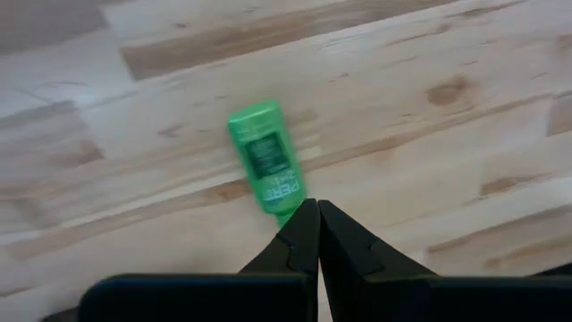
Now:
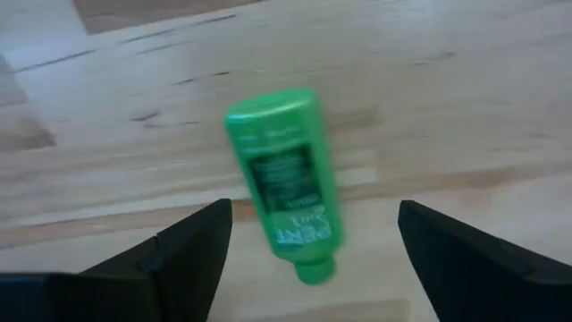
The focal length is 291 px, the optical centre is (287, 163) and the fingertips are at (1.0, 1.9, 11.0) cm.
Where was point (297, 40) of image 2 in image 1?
[264, 74]
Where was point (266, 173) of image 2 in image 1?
[255, 152]
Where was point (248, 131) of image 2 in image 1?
[242, 126]
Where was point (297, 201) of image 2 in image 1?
[275, 167]
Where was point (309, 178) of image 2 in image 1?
[280, 152]
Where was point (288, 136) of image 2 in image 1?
[266, 128]
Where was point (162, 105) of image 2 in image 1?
[182, 121]
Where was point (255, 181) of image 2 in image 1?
[249, 158]
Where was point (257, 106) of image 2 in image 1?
[245, 113]
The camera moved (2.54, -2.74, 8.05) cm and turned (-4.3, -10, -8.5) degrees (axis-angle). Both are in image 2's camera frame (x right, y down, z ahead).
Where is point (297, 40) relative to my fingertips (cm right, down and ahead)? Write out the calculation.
Same point in image 1: (264, 74)
Lens distortion: small
Without the rotation = (264, 74) rotated by (4.3, 10, 8.5) degrees = (330, 50)
Shift in x = 330 - 297 = 33 px
Pixels from centre = 330 - 287 = 43 px
Depth = (focal length * move right - pixels from centre * move ahead) / shift = (291 * 2.54 - 43 * 8.05) / 33 = (739.14 - 346.15) / 33 = 392.99 / 33 = 11.9 cm
Right of the camera = (x - centre x) * depth / focal length = (297 - 287) * 11.9 / 291 = 0.4 cm
Down from the camera = (y - centre y) * depth / focal length = (40 - 163) * 11.9 / 291 = -5.0 cm
Offset = (right, down, depth) - fingertips = (0.4, -5.0, 11.9) - (1.0, 1.9, 11.0) = (-0.6, -6.9, 0.9) cm
Between the fingers? no
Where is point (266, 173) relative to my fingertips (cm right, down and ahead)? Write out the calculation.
Same point in image 1: (255, 152)
Lens distortion: small
Without the rotation = (255, 152) rotated by (4.3, 10, 8.5) degrees = (309, 129)
Shift in y = 129 - 173 = -44 px
Pixels from centre = 129 - 163 = -34 px
Depth = (focal length * move down - pixels from centre * move ahead) / shift = (291 * (-2.74) - (-34) * 8.05) / (-44) = (-797.34 - (-273.7)) / (-44) = -523.64 / (-44) = 11.9 cm
Right of the camera = (x - centre x) * depth / focal length = (266 - 287) * 11.9 / 291 = -0.9 cm
Down from the camera = (y - centre y) * depth / focal length = (173 - 163) * 11.9 / 291 = 0.4 cm
Offset = (right, down, depth) - fingertips = (-0.9, 0.4, 11.9) - (1.0, 1.9, 11.0) = (-1.9, -1.5, 0.9) cm
Between the fingers? maybe
